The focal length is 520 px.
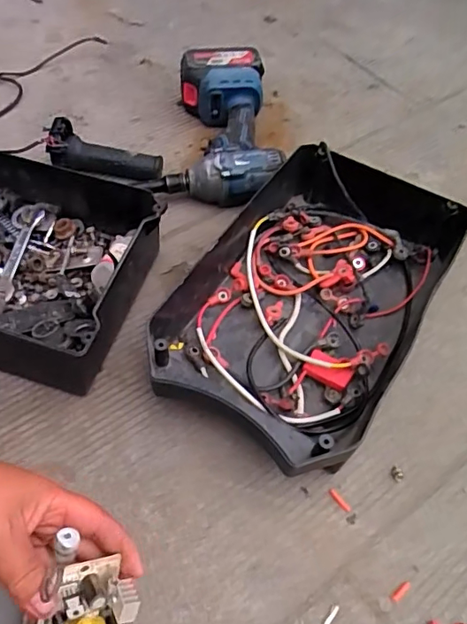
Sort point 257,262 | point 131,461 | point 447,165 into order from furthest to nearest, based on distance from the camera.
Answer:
point 447,165 → point 257,262 → point 131,461

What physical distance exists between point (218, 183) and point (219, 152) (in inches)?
1.70

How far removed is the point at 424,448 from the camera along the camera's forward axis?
0.505 metres

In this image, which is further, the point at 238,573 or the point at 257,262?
the point at 257,262

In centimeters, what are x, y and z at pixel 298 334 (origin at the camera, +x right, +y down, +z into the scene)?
(6.9, 2.4, 56.2)

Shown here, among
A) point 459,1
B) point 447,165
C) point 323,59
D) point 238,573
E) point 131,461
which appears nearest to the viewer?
point 238,573

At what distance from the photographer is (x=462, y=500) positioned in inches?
18.76

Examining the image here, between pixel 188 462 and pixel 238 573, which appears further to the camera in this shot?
pixel 188 462

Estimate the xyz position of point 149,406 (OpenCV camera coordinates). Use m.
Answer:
(-0.082, 0.092, 0.500)

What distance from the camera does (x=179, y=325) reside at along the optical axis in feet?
1.799

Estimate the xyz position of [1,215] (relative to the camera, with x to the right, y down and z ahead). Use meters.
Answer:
(-0.259, -0.107, 0.578)

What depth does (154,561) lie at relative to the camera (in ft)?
1.384

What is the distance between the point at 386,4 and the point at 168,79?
20.80 inches

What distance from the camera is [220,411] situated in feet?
1.644

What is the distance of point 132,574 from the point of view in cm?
32.9

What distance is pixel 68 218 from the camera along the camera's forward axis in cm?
59.5

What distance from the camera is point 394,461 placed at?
0.494 meters

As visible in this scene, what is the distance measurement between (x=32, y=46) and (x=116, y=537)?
0.818 meters

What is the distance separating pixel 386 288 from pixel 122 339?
0.305 metres

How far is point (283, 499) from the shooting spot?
1.513 feet

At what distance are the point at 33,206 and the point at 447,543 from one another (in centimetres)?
53.8

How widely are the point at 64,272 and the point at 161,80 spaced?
397 millimetres
